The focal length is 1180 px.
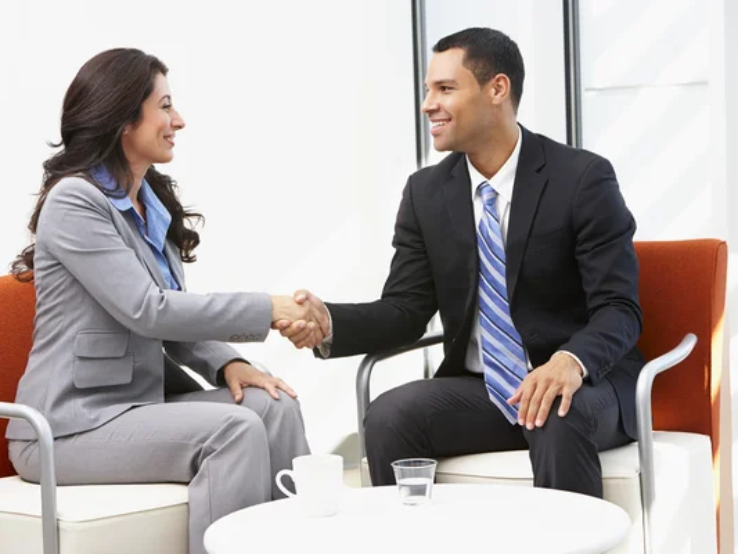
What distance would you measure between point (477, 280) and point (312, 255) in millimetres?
2089

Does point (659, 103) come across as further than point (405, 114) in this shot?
No

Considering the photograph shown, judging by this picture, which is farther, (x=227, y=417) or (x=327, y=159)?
(x=327, y=159)

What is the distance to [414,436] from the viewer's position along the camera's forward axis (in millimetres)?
2806

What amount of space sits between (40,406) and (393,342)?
94 centimetres

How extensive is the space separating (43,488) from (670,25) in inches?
106

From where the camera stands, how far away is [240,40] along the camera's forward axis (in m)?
4.70

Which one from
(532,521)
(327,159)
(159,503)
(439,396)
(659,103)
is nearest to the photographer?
(532,521)

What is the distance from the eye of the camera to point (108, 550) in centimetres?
233

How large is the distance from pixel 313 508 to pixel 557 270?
41.8 inches

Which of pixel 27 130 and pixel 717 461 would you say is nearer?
pixel 717 461

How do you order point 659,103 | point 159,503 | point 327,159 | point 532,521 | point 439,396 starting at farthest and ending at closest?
point 327,159
point 659,103
point 439,396
point 159,503
point 532,521

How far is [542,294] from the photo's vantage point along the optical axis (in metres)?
2.92

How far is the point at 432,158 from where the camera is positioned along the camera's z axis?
205 inches

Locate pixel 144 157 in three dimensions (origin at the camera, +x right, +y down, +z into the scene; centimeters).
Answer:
(-55, -29, 287)

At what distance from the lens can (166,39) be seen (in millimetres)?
4477

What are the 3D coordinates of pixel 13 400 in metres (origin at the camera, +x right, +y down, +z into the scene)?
(-0.85, 0.29, 2.79)

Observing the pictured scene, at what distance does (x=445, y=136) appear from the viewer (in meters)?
3.08

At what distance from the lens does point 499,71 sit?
312 centimetres

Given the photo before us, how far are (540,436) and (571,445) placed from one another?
71mm

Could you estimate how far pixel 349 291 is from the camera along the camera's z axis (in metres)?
5.14

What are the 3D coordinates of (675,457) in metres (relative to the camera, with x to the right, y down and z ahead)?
(0.72, 0.42, 2.76)

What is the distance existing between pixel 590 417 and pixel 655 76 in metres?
1.83
